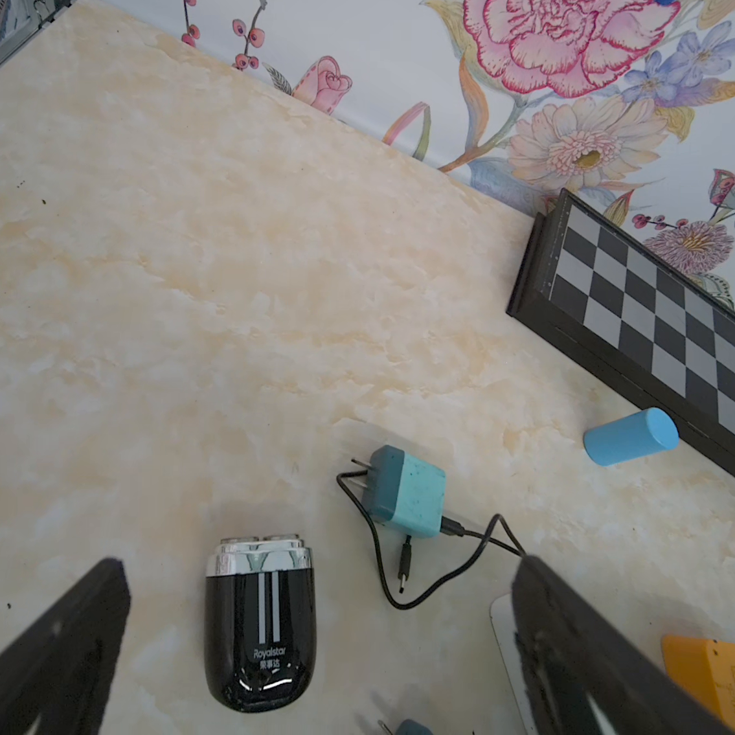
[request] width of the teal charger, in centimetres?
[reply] About 4.9 cm, judging by the image.
